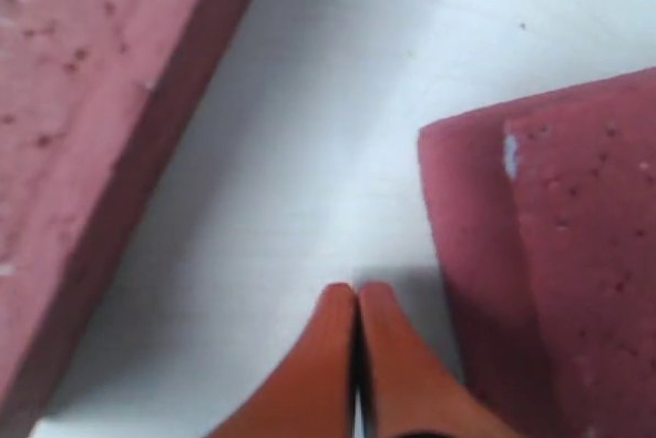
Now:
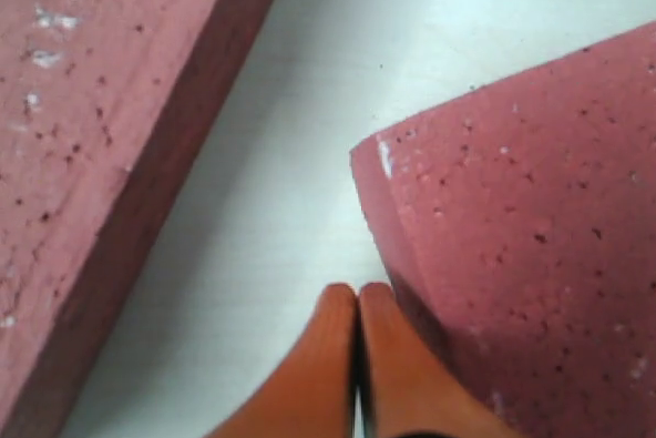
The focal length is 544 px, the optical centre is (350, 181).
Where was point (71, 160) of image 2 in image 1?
[74, 69]
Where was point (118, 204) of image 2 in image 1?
[135, 129]
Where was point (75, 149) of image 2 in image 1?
[79, 54]
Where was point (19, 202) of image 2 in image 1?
[7, 119]
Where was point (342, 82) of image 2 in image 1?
[376, 6]
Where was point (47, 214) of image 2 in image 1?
[45, 137]
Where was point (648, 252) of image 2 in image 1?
out of view
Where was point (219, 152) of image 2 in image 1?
[234, 82]
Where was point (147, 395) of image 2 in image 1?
[151, 356]
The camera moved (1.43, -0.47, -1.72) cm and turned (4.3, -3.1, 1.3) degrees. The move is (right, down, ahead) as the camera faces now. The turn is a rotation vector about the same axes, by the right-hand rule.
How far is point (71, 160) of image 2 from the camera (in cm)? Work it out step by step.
Same point in image 1: (74, 69)
Lens distortion: small
With the camera's turn undone = (74, 69) rotated by (-4.3, 3.1, -1.3) degrees = (111, 119)
Parallax in y = 119 - 160 = -41 px
Pixels from centre = 119 - 181 = -62 px
Depth = (focal length × move down - pixels from centre × move ahead) / parallax = (544 × (-0.47) - (-62) × (-1.72)) / (-41) = (-255.68 - 106.64) / (-41) = -362.32 / (-41) = 8.8 cm
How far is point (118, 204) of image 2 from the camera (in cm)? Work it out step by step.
Same point in image 1: (135, 129)
Lens distortion: small
With the camera's turn undone = (135, 129) rotated by (-4.3, 3.1, -1.3) degrees = (168, 175)
Parallax in x = 168 - 118 = 50 px
Pixels from centre = 168 - 350 = -182 px
Depth = (focal length × move right - pixels from centre × move ahead) / parallax = (544 × 1.43 - (-182) × (-1.72)) / 50 = (777.92 - 313.04) / 50 = 464.88 / 50 = 9.3 cm
